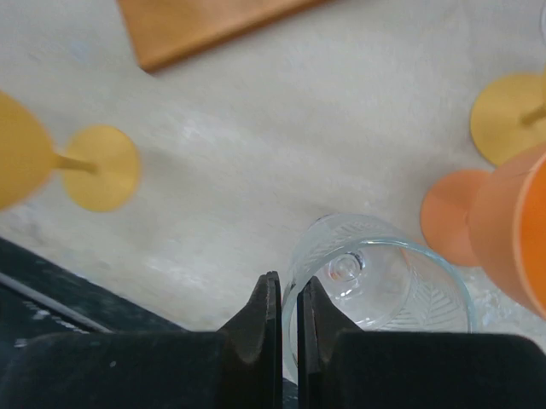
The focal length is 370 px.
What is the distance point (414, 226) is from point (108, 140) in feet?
0.86

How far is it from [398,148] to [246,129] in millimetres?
122

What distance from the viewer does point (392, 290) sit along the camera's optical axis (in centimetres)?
15.7

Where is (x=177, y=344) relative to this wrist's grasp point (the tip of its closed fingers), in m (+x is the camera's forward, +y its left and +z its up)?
(-0.112, 0.016, 0.025)

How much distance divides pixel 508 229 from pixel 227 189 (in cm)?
22.0

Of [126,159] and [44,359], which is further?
[126,159]

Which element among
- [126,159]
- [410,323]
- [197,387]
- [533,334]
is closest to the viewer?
[197,387]

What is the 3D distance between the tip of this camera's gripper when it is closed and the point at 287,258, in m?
0.15

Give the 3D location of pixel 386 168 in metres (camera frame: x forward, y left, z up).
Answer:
(0.285, -0.089, 0.028)

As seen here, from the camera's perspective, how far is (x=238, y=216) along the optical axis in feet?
1.00

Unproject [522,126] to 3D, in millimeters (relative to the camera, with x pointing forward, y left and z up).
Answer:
(262, -186, 58)

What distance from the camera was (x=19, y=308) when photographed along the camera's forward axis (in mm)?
338

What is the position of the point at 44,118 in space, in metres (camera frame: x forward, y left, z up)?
(0.338, 0.200, 0.075)

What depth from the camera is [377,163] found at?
0.29 meters

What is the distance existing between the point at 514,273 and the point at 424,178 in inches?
6.39

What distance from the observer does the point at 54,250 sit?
33.7 centimetres

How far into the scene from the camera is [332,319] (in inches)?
3.53

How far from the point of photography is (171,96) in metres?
0.32

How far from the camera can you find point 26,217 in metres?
0.34

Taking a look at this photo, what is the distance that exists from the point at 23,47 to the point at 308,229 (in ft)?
0.98

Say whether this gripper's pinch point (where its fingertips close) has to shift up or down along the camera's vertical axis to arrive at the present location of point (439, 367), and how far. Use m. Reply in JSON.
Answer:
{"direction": "up", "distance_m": 0.023}

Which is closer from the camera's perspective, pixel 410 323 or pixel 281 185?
pixel 410 323

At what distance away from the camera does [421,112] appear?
0.28 meters

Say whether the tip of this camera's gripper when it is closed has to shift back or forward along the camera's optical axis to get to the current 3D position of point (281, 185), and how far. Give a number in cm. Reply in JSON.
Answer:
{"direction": "forward", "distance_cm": 15.4}

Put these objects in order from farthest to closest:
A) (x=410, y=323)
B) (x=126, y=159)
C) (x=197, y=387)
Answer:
(x=126, y=159) > (x=410, y=323) > (x=197, y=387)

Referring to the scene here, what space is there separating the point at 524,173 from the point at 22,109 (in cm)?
25.3

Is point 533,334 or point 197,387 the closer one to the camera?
point 197,387
